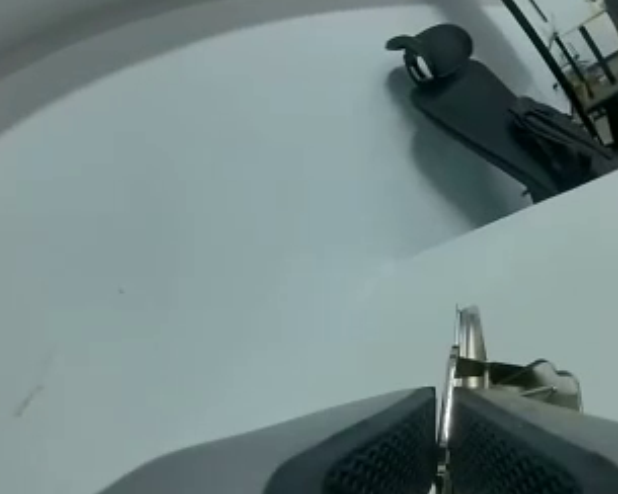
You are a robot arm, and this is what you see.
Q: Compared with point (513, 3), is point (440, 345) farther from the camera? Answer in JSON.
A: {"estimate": false}
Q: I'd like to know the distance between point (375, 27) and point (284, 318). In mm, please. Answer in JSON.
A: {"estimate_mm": 1033}
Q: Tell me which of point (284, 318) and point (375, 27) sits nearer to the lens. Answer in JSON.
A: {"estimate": "point (284, 318)"}
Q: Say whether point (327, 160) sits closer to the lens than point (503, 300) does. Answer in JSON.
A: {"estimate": false}
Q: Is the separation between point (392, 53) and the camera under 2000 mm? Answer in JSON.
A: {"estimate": true}
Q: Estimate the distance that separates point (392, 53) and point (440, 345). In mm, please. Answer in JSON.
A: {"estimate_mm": 1027}
